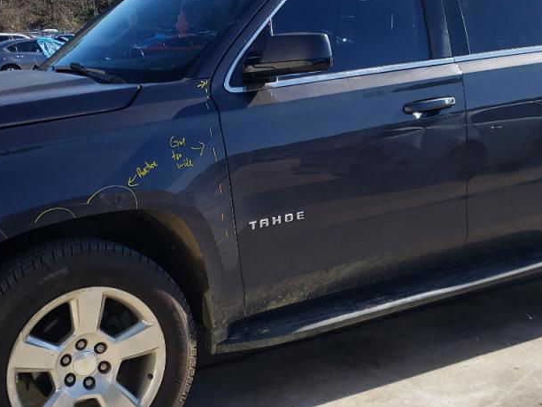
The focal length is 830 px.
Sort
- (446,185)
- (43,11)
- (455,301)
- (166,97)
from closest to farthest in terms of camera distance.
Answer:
(166,97)
(446,185)
(455,301)
(43,11)

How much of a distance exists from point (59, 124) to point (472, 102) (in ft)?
6.26

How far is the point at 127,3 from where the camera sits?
14.1 feet

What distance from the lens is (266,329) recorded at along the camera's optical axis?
3414 millimetres

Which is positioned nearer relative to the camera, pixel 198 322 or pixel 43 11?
pixel 198 322

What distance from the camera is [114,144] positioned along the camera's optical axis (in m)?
3.00

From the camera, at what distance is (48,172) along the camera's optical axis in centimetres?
287

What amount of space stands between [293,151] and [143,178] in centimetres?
65

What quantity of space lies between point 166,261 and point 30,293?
0.67 metres

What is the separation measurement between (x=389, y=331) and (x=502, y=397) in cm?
91

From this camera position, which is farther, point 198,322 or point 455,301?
point 455,301

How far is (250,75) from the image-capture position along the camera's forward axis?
3.29 meters

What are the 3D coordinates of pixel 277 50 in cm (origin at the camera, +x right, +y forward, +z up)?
(2, 318, 58)

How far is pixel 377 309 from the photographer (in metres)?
3.61

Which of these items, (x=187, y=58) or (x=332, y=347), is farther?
(x=332, y=347)

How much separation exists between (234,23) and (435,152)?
3.49 feet

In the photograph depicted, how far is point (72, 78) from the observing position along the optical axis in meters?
3.51

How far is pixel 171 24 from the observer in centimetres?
371

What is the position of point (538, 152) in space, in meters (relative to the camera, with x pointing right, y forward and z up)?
(1.29, 4.10, 0.25)

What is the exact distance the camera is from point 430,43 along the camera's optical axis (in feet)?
12.6

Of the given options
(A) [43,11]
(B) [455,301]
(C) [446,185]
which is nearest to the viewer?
(C) [446,185]

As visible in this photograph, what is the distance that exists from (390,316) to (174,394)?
174 centimetres

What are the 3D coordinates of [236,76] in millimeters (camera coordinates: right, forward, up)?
(-136, 3305, 503)
